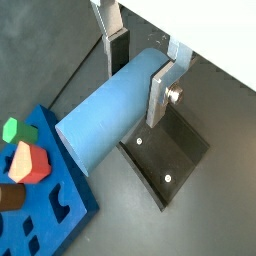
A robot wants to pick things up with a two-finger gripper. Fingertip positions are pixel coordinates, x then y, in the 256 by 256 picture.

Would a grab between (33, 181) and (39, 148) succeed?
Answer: No

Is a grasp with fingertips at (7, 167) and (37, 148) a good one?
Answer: No

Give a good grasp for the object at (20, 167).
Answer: [[31, 191], [41, 139]]

